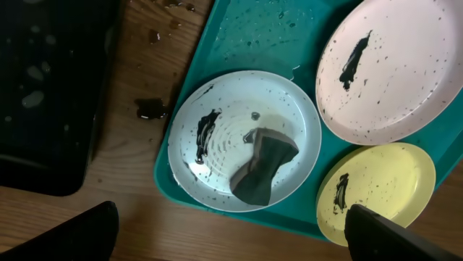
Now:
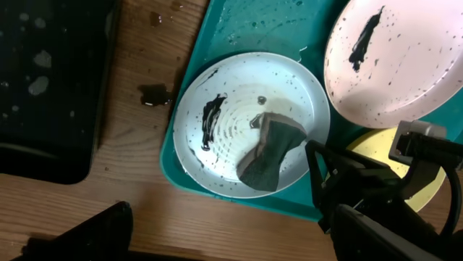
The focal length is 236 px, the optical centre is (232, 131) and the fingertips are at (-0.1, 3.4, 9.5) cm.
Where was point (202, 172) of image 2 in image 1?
[195, 186]
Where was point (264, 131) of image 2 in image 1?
[257, 146]
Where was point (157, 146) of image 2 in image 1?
[151, 159]
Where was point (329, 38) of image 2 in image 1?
[320, 58]
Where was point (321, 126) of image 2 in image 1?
[313, 142]
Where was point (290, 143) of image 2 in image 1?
[282, 158]
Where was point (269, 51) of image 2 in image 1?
[263, 70]
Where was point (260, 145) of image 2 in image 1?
[253, 159]
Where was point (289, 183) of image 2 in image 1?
[281, 197]
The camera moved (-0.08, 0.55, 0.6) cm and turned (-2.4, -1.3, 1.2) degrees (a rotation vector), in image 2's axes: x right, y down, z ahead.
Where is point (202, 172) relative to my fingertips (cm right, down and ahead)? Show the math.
In image 1: (195, 186)
Lens distortion: small
With the camera's turn undone = (195, 186) rotated by (2.4, 1.3, -1.2) degrees = (202, 176)
Shift in y = 176 - 172 = 4 px, too small to triangulate
Depth: about 30.5 cm
Right of the camera = (x - centre x) * depth / focal length = (202 - 232) * 30.5 / 236 = -3.9 cm
Down from the camera = (y - centre y) * depth / focal length = (172 - 131) * 30.5 / 236 = 5.3 cm
From the fingertips = (right, down, depth) - fingertips = (-3.9, 5.3, 30.5) - (-0.1, 3.4, 9.5) = (-3.8, 1.9, 21.0) cm
Between the fingers? no
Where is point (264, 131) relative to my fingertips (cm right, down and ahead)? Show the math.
In image 1: (257, 146)
Lens distortion: small
With the camera's turn undone = (257, 146) rotated by (2.4, 1.3, -1.2) degrees = (263, 136)
Shift in y = 136 - 131 = 5 px, too small to triangulate
Depth: about 28.4 cm
Right of the camera = (x - centre x) * depth / focal length = (264 - 232) * 28.4 / 236 = 3.9 cm
Down from the camera = (y - centre y) * depth / focal length = (131 - 131) * 28.4 / 236 = 0.0 cm
From the fingertips = (right, down, depth) - fingertips = (3.9, 0.0, 28.4) - (-0.1, 3.4, 9.5) = (4.0, -3.4, 18.9) cm
Between the fingers? no
